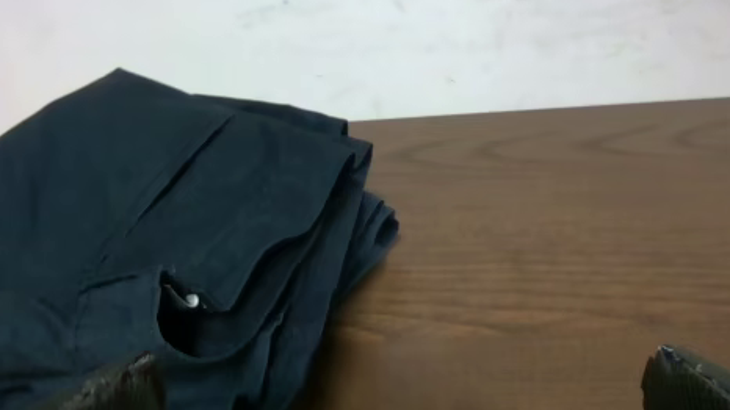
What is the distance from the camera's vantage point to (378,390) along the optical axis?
0.962ft

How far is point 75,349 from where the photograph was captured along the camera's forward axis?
0.659ft

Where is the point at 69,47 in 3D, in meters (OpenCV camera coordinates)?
(-0.319, -0.171, 0.571)

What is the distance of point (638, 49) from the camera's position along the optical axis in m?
0.529

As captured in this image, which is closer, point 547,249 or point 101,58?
point 547,249

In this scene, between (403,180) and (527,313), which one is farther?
(403,180)

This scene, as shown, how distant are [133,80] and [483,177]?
11.97 inches

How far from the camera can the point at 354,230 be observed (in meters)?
0.324

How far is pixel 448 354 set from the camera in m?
0.307

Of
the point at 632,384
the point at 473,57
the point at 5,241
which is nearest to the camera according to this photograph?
the point at 632,384

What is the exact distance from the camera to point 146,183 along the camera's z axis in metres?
0.317

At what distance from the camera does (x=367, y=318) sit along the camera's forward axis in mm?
341

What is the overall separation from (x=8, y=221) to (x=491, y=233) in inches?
12.56

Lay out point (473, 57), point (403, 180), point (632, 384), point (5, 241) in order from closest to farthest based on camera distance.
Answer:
point (632, 384)
point (5, 241)
point (403, 180)
point (473, 57)

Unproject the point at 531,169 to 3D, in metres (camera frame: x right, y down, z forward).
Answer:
(0.159, -0.033, 0.471)

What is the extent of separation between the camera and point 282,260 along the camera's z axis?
0.878 feet

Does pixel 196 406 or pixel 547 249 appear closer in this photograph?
pixel 196 406

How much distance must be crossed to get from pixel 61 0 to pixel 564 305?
566 millimetres

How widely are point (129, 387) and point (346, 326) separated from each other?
0.837ft

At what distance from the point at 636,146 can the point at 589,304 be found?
23.7 centimetres

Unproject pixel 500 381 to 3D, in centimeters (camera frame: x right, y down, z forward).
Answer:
(7.8, 10.0, 28.6)

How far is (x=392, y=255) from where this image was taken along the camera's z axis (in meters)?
0.393

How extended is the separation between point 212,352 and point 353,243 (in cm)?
12.4
